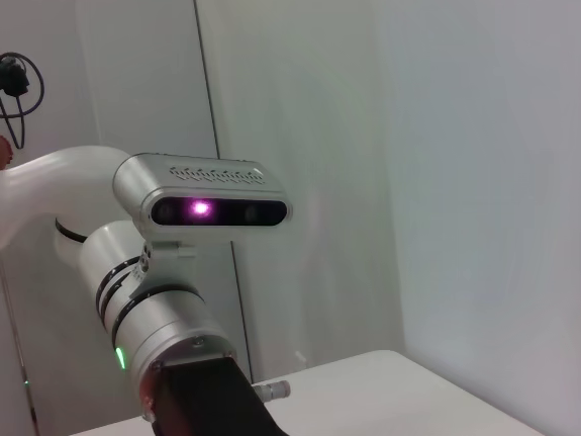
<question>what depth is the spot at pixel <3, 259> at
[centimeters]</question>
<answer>approximately 182.9 cm</answer>
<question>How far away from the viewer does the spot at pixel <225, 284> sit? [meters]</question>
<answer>approximately 2.063 m</answer>
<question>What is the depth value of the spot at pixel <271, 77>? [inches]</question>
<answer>approximately 53.7 in</answer>
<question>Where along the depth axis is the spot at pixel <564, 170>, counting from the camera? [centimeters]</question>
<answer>approximately 56.7 cm</answer>
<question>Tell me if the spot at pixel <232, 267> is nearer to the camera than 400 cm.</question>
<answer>yes</answer>
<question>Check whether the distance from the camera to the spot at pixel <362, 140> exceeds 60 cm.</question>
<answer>yes</answer>
